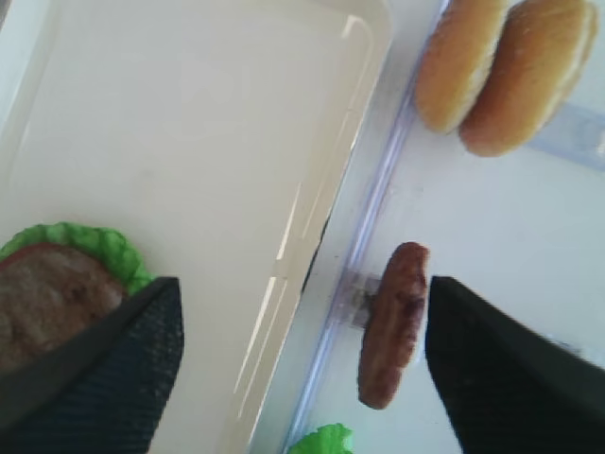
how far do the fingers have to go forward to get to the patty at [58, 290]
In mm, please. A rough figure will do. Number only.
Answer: 144
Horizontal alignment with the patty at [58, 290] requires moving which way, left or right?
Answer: left
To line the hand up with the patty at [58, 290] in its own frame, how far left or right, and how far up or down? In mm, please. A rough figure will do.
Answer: 150 to the left; 82 down
